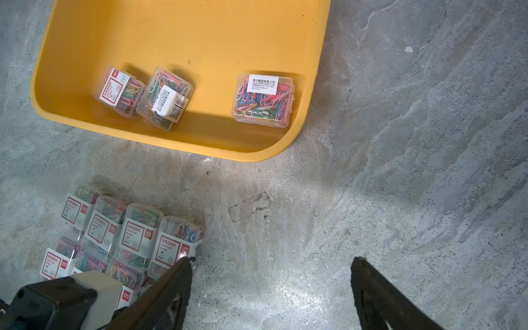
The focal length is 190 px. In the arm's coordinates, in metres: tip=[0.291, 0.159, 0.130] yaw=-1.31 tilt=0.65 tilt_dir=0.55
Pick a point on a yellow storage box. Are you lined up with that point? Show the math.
Yellow storage box: pixel (172, 142)
Spot straight below the gripper: (292, 227)
Gap right in the image ≈ -0.109 m
Gap up in the image ≈ 0.081 m
Image right, in the arm's axes = (cos(yaw), sin(yaw)) = (cos(-1.31), sin(-1.31)) = (0.258, -0.966)
Image up, in the arm's axes = (-sin(yaw), cos(yaw)) = (0.966, 0.258)
Move = gap right · image right + gap up · image up = -0.109 · (0.258, -0.966) + 0.081 · (0.966, 0.258) = (0.050, 0.126) m
New position = tip + move = (0.291, 0.159) + (0.050, 0.126) = (0.341, 0.285) m
Length of the move = √(0.050² + 0.126²) = 0.136 m
Lined up (within 0.02 m)? 0.136 ≥ 0.02, so no
